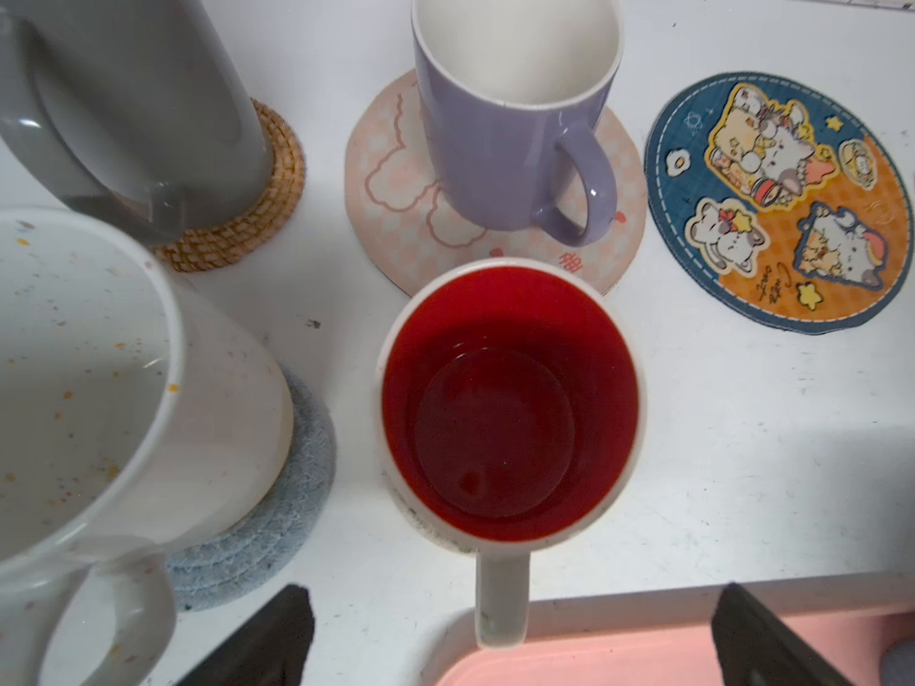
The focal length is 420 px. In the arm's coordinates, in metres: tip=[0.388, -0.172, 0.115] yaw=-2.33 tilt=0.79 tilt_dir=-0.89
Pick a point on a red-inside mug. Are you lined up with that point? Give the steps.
Red-inside mug: pixel (509, 382)
Where the gripper would land if lowered straight down: (496, 580)
Offset right in the image ≈ 0.011 m
Offset up in the image ≈ 0.074 m
Image right, in the arm's axes = (cos(yaw), sin(yaw)) = (cos(-2.33), sin(-2.33)) = (-0.688, -0.725)
Image up, in the arm's axes = (-sin(yaw), cos(yaw)) = (0.725, -0.688)
Move = offset right * image right + offset up * image up = 0.011 * (-0.688, -0.725) + 0.074 * (0.725, -0.688) = (0.046, -0.059) m
New position = tip + move = (0.388, -0.172) + (0.046, -0.059) = (0.434, -0.231) m
Length of the move = sqrt(0.046^2 + (-0.059)^2) = 0.075 m
Lined up (within 0.02 m)? 0.075 >= 0.02, so no
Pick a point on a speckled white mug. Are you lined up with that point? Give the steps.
Speckled white mug: pixel (103, 408)
Where the gripper would land if lowered straight down: (496, 580)
Offset right in the image ≈ -0.159 m
Offset up in the image ≈ 0.057 m
Image right, in the arm's axes = (cos(yaw), sin(yaw)) = (cos(-2.33), sin(-2.33)) = (-0.688, -0.725)
Image up, in the arm's axes = (-sin(yaw), cos(yaw)) = (0.725, -0.688)
Move = offset right * image right + offset up * image up = -0.159 * (-0.688, -0.725) + 0.057 * (0.725, -0.688) = (0.151, 0.076) m
New position = tip + move = (0.388, -0.172) + (0.151, 0.076) = (0.539, -0.096) m
Length of the move = sqrt(0.151^2 + 0.076^2) = 0.169 m
Lined up (within 0.02 m)? 0.169 >= 0.02, so no
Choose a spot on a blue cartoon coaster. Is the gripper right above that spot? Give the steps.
Blue cartoon coaster: pixel (779, 206)
Where the gripper would land if lowered straight down: (496, 580)
Offset right in the image ≈ 0.186 m
Offset up in the image ≈ 0.189 m
Image right, in the arm's axes = (cos(yaw), sin(yaw)) = (cos(-2.33), sin(-2.33)) = (-0.688, -0.725)
Image up, in the arm's axes = (-sin(yaw), cos(yaw)) = (0.725, -0.688)
Move = offset right * image right + offset up * image up = 0.186 * (-0.688, -0.725) + 0.189 * (0.725, -0.688) = (0.009, -0.265) m
New position = tip + move = (0.388, -0.172) + (0.009, -0.265) = (0.397, -0.437) m
Length of the move = sqrt(0.009^2 + (-0.265)^2) = 0.265 m
Lined up (within 0.02 m)? 0.265 >= 0.02, so no
